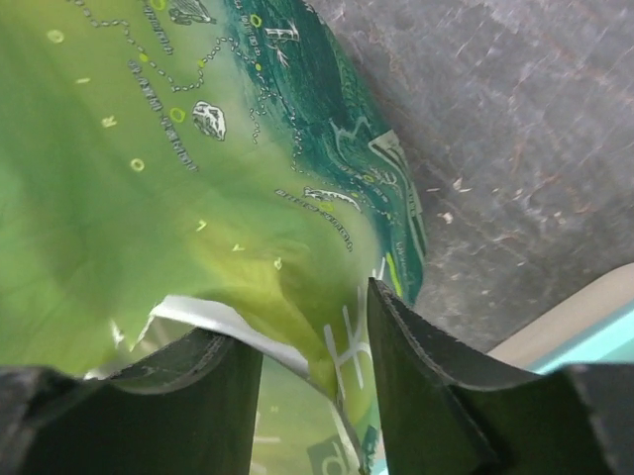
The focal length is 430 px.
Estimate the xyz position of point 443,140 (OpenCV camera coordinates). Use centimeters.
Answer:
(8.9, -6.9, 29.9)

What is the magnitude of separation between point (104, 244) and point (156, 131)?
0.037 metres

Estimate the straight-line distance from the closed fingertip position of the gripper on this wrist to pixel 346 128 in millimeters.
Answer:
85

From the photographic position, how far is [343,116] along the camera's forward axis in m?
0.199

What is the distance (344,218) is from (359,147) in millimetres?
54

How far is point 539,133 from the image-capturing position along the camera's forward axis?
287 mm

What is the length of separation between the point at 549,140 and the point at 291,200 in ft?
0.737

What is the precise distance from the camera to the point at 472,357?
0.263 ft

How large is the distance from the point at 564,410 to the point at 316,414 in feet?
0.370

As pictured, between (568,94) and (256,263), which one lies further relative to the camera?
(568,94)

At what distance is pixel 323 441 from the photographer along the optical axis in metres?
0.138

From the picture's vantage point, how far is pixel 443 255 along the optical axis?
31.8 centimetres

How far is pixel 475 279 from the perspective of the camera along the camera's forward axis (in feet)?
1.045

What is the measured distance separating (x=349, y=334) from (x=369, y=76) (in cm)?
21.2

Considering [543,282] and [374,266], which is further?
[543,282]

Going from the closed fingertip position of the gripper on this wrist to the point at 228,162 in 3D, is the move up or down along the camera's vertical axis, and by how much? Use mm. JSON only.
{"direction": "up", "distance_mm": 42}

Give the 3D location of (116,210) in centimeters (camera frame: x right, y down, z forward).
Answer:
(-5.2, -0.7, 11.1)

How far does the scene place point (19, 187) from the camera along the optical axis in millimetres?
95

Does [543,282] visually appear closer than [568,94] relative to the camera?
No

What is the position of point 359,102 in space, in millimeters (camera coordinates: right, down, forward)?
(22, -70, 219)

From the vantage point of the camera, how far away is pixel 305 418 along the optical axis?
5.35 inches

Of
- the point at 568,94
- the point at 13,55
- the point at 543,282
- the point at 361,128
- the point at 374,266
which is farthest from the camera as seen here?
the point at 543,282

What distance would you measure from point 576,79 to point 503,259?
12.9cm

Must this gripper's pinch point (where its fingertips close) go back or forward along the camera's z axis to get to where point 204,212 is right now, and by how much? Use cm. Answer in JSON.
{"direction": "back", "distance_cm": 2.6}

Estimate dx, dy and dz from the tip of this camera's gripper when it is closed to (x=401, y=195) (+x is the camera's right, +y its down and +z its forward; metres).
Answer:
(0.044, -0.040, 0.072)

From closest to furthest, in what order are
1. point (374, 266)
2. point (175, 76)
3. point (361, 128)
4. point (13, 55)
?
point (13, 55) < point (175, 76) < point (374, 266) < point (361, 128)

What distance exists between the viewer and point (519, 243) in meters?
0.307
